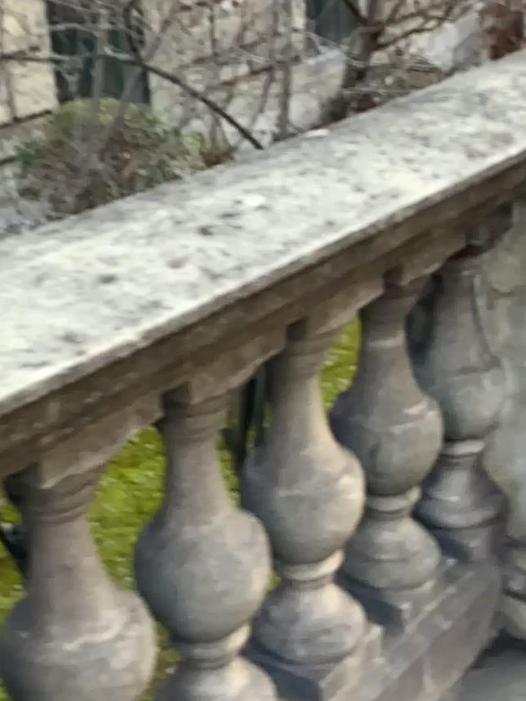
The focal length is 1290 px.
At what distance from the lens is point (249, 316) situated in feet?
5.23

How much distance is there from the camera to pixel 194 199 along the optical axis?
1699 millimetres

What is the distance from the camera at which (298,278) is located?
1599mm

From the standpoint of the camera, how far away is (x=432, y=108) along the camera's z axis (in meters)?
2.18

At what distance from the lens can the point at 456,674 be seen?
2.39 m

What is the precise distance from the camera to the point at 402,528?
86.8 inches

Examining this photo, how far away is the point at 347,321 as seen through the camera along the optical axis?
2043 mm

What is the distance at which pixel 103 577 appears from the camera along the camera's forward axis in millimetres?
2012

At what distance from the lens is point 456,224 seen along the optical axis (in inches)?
76.1
